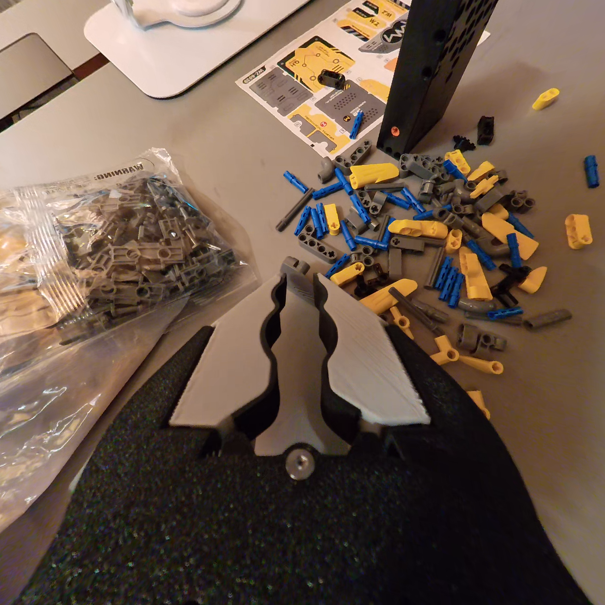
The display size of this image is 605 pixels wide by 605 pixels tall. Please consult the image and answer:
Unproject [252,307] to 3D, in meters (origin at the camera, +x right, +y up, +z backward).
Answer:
(-0.021, -0.002, -0.105)

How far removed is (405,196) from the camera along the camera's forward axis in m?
0.19

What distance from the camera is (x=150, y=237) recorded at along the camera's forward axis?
0.516 ft

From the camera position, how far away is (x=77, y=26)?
277 millimetres

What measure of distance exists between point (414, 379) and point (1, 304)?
190 millimetres

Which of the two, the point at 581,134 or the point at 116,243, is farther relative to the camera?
the point at 581,134

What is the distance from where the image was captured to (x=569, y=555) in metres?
0.13

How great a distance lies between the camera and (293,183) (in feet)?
0.65

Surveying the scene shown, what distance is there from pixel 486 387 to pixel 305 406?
0.356 feet

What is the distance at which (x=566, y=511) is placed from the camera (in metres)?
0.13

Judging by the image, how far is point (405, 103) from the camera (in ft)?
0.53

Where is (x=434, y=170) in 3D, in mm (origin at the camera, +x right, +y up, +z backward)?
(95, 95, -184)

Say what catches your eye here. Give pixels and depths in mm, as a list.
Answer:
- grey table (212, 137): 221 mm
- black perforated block (425, 82): 145 mm
- small grey building-toy connector (296, 269): 156 mm
- sticker sheet (314, 98): 223 mm

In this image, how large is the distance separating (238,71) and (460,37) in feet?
0.64

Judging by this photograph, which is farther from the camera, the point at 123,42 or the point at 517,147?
the point at 123,42

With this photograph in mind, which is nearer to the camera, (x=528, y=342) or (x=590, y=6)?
(x=528, y=342)

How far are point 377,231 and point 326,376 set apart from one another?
5.46 inches

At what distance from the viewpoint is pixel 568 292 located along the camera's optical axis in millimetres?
162
